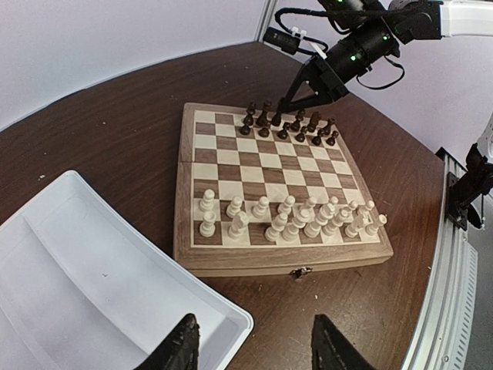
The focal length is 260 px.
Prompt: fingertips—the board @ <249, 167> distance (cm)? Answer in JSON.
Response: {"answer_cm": 27}

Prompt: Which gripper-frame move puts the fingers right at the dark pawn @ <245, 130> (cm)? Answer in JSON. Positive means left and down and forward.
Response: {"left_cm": 2, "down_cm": -1, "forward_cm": 33}

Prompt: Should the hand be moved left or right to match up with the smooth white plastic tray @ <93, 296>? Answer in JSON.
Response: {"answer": "left"}

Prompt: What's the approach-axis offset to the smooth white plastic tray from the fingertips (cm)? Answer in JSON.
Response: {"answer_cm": 9}

